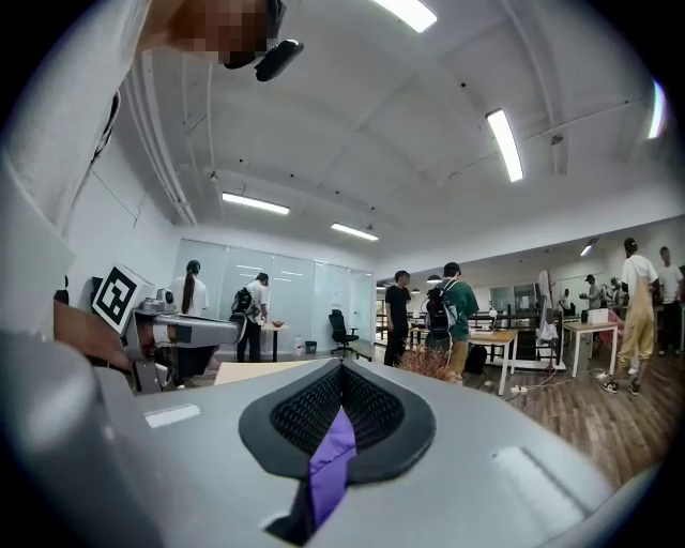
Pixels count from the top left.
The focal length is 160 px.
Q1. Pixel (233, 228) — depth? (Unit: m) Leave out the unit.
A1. 3.25

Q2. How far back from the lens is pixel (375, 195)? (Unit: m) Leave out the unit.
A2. 3.47

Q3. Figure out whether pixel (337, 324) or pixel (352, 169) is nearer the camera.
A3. pixel (352, 169)

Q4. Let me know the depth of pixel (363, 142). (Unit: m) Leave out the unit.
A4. 2.19

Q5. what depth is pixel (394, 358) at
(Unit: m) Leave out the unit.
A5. 2.26

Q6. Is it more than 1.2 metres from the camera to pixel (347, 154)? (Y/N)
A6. Y

